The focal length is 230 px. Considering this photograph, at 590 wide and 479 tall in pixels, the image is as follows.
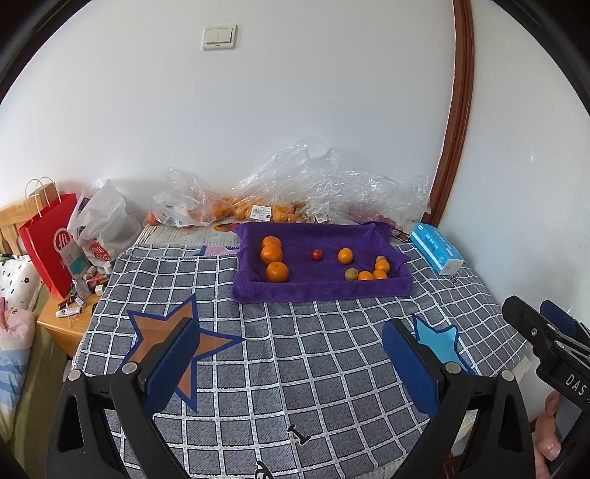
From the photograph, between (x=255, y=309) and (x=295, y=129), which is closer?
(x=255, y=309)

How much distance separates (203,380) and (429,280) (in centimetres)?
49.1

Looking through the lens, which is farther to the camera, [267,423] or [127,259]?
[127,259]

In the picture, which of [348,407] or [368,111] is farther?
[368,111]

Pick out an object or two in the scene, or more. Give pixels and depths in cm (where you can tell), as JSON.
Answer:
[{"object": "red bag", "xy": [50, 240]}, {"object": "purple towel tray", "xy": [317, 289], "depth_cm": 37.9}, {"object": "checked cover", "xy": [295, 369], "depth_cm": 27.8}, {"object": "tissue pack", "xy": [437, 252], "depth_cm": 49.0}, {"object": "tiny red fruit", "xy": [316, 254], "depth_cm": 47.4}]

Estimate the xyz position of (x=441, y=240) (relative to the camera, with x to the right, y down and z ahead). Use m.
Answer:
(0.397, -0.043, 0.508)

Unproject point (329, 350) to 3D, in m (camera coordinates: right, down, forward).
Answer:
(0.056, 0.138, 0.309)

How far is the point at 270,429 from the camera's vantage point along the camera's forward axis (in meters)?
0.207

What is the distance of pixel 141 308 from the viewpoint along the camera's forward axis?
0.313 meters

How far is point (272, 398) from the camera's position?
0.788ft

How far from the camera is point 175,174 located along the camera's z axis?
0.414m

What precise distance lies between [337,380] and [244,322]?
16.4 cm

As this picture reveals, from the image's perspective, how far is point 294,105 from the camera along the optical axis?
1.703ft

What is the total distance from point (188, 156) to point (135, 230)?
0.871ft

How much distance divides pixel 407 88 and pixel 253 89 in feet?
1.565

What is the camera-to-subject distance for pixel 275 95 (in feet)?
1.629

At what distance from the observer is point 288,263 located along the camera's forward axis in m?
0.463

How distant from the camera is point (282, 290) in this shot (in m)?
0.367
